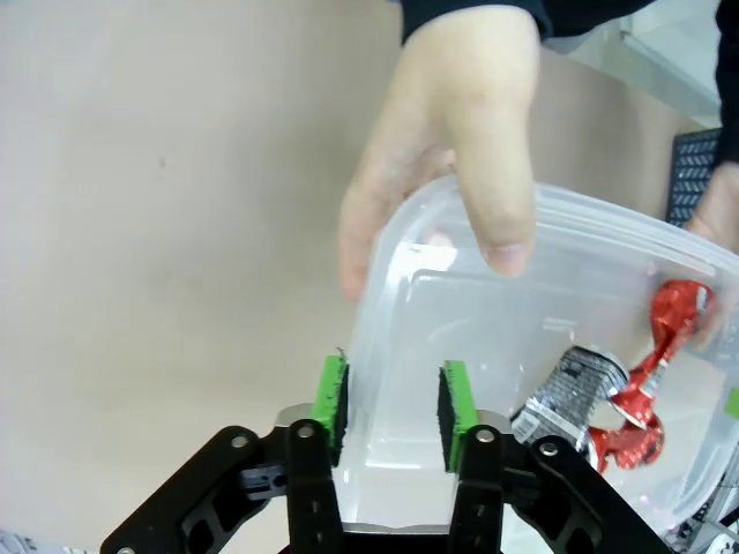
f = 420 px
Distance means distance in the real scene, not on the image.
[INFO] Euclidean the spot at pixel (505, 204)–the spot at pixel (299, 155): 237 millimeters
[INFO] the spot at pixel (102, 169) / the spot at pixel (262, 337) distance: 202 millimeters
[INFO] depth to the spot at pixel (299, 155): 331 millimeters
